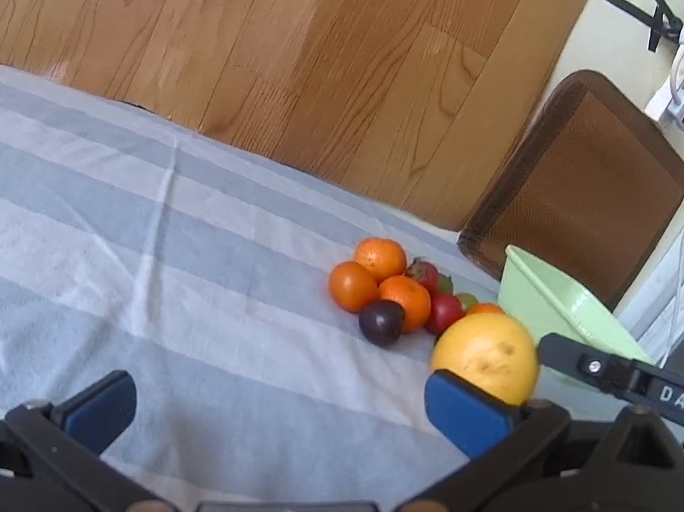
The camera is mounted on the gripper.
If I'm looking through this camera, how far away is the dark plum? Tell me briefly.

26.4 cm from the camera.

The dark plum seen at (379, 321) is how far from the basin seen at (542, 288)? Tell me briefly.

About 20.9 cm apart.

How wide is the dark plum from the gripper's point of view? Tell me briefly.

2.5 cm wide.

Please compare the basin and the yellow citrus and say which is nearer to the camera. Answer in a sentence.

The yellow citrus is in front.

